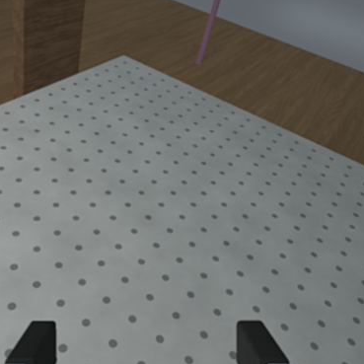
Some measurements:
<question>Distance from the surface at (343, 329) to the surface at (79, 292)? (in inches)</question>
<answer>11.2 in</answer>
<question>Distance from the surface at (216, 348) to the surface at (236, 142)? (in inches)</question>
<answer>15.2 in</answer>
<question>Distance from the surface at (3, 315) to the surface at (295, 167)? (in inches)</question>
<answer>19.7 in</answer>
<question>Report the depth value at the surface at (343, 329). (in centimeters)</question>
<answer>45.6 cm</answer>
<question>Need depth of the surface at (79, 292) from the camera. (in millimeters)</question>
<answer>402 mm</answer>
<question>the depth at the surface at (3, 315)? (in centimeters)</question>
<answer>36.1 cm</answer>
